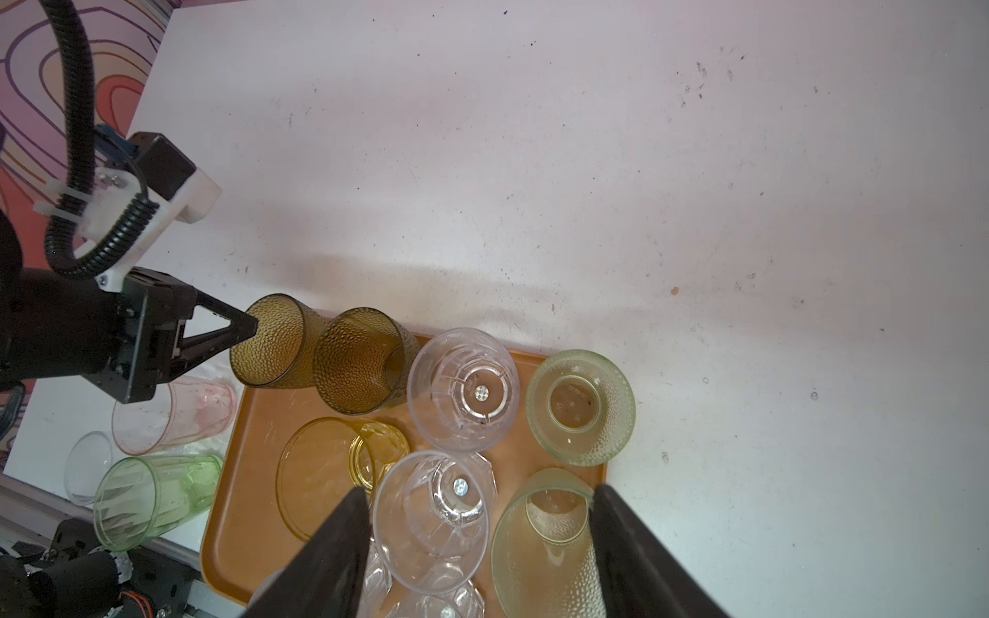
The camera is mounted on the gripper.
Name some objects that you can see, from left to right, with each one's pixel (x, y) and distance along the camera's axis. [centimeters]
- green cup: [138, 500], 32.4 cm
- clear plastic cup: [182, 410], 33.3 cm
- orange tray: [246, 539], 35.8 cm
- amber textured cup: [280, 354], 31.2 cm
- amber textured cup: [364, 358], 32.2 cm
- clear plastic cup: [431, 515], 29.8 cm
- clear plastic cup: [464, 395], 33.0 cm

